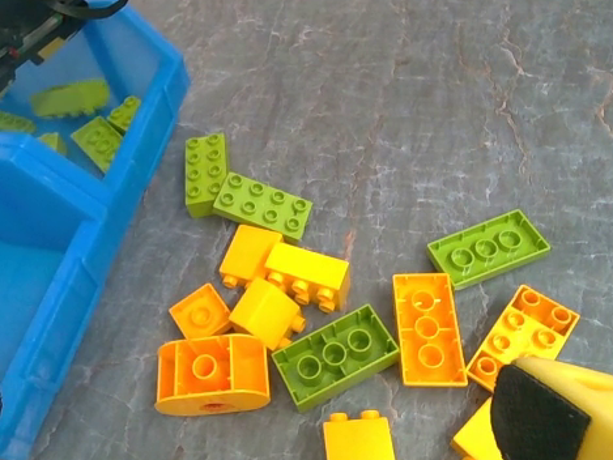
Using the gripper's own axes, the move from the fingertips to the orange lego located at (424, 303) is 0.103m right, 0.117m down and 0.171m forward.
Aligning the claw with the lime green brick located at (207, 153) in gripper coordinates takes 0.030m left and 0.073m down.
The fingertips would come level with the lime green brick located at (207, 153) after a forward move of 0.296m.
